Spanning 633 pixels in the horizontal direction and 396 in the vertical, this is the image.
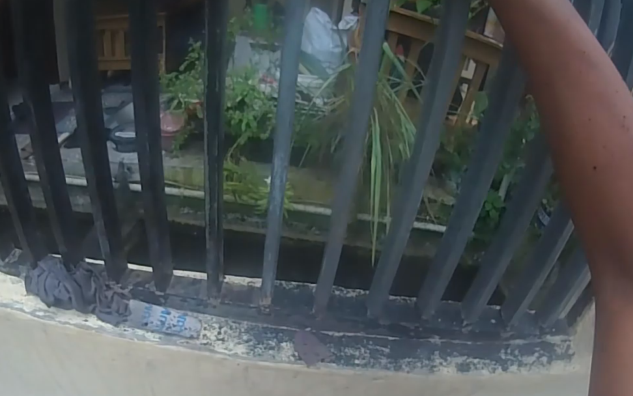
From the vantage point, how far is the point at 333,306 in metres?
0.464

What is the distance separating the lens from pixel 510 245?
1.340ft

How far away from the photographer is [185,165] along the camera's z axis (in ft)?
5.293

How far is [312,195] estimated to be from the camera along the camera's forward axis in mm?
1588

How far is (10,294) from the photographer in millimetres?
421

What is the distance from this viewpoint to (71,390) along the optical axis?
0.502 meters

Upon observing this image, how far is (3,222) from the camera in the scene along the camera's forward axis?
42.4 centimetres

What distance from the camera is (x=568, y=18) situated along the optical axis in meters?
0.192
